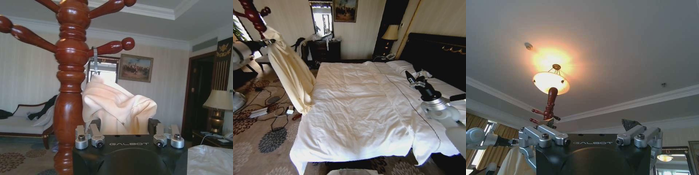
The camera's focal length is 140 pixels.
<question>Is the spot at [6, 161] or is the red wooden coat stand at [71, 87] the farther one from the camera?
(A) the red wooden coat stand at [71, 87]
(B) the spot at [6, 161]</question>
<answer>B</answer>
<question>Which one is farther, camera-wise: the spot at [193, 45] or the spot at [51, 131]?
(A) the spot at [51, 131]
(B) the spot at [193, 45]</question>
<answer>B</answer>
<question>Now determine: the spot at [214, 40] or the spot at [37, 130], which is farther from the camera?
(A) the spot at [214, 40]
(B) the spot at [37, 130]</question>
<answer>A</answer>
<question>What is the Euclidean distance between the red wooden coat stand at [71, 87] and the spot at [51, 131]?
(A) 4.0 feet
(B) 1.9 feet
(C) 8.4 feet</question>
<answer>C</answer>
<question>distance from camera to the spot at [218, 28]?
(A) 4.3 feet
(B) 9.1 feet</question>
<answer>B</answer>
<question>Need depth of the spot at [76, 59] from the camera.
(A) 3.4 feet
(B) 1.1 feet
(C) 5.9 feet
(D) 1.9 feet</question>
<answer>B</answer>
